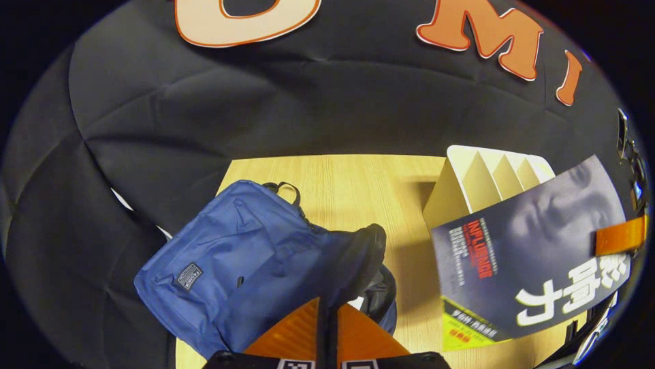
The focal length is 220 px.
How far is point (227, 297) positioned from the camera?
0.710 feet

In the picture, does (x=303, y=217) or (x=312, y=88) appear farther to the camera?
(x=312, y=88)

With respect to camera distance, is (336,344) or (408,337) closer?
(336,344)

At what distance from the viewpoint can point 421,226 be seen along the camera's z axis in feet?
1.460

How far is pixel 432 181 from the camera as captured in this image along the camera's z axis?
54.3 cm

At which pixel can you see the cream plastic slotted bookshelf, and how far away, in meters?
(485, 179), 0.341 meters

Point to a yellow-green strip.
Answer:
(464, 331)

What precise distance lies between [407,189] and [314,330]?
48.9 cm

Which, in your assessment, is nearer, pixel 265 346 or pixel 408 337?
pixel 265 346

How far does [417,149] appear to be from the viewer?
1.894 feet

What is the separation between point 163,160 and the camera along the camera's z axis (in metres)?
0.473

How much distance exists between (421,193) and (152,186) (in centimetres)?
75.6

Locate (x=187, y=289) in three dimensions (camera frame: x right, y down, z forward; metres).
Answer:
(-0.179, 0.144, 0.203)

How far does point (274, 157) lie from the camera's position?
617 mm

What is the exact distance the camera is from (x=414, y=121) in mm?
488

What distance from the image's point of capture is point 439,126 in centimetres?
49.6

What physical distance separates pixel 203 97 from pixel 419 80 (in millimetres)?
464

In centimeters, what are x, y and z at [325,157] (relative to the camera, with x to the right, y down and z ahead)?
(-0.6, -8.6, 61.1)

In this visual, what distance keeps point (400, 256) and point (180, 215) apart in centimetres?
67.2

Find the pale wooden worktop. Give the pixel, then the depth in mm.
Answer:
[363, 185], 536 mm
